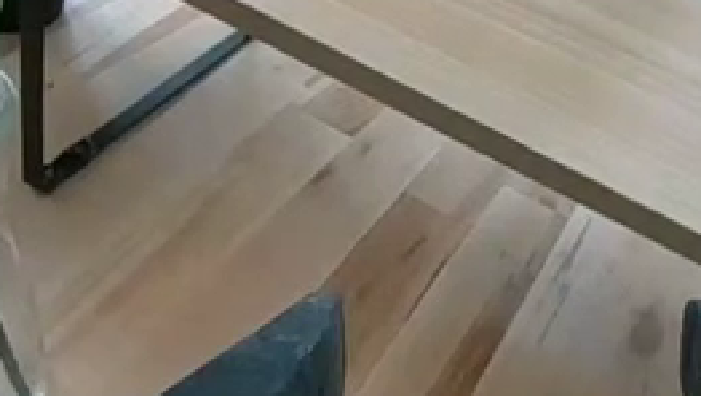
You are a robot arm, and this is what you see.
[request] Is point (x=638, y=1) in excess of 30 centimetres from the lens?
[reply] Yes.
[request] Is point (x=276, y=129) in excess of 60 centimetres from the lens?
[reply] No.
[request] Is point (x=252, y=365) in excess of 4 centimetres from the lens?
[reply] Yes.
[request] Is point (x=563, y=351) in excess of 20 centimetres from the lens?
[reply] Yes.
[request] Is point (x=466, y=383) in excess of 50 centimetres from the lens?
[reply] No.
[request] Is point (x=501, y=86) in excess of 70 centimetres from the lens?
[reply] No.
